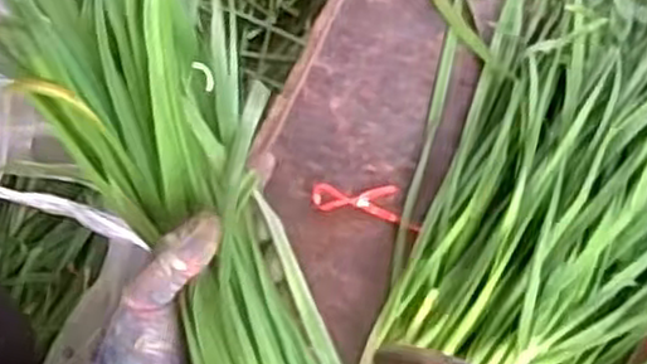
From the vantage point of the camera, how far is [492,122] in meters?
0.729

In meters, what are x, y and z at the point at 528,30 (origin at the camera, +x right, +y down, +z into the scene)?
(0.167, -0.124, 0.788)

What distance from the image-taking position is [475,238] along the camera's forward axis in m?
0.683

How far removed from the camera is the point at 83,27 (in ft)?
1.715

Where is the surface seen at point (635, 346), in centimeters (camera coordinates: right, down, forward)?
(21.8, 11.8, 66.6)

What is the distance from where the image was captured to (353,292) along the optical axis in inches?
27.20

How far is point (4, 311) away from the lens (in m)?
0.493

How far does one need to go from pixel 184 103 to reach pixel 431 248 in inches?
10.17

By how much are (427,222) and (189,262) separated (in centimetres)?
27.0

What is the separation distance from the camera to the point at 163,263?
18.06 inches

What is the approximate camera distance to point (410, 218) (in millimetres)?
710

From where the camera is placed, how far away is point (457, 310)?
2.126ft

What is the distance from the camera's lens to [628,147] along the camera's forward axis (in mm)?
713

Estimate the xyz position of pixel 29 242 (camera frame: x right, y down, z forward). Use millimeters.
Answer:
(-275, 56, 821)
